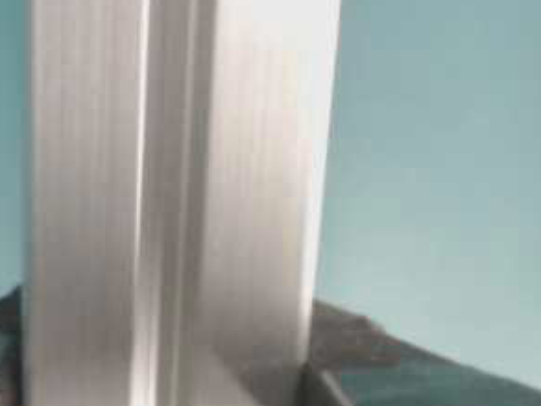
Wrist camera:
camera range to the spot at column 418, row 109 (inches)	13.9
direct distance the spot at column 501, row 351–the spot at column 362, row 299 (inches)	1.9
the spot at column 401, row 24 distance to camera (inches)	13.7
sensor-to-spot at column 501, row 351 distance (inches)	14.6
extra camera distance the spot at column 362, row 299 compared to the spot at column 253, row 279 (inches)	9.3
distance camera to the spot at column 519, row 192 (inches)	14.2
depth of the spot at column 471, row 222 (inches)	14.2
